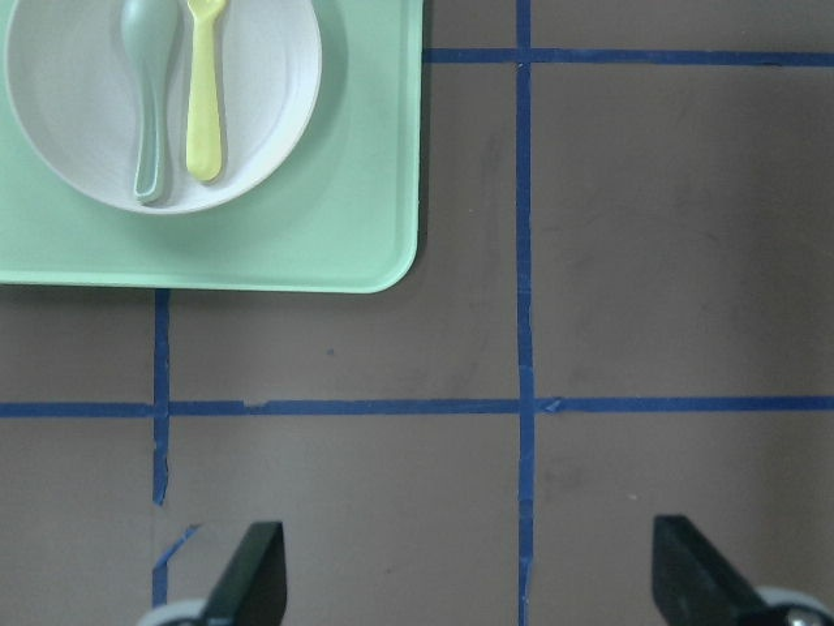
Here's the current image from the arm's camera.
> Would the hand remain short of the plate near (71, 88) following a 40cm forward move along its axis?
no
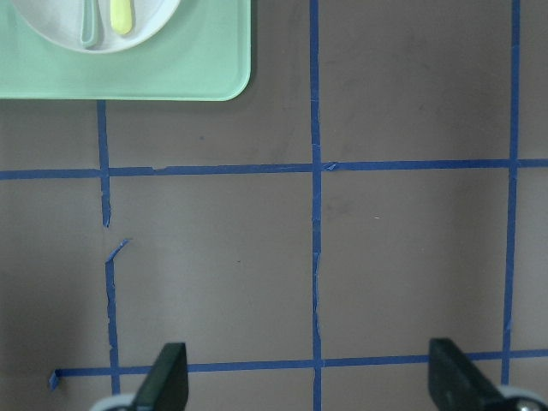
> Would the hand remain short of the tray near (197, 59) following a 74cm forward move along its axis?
no
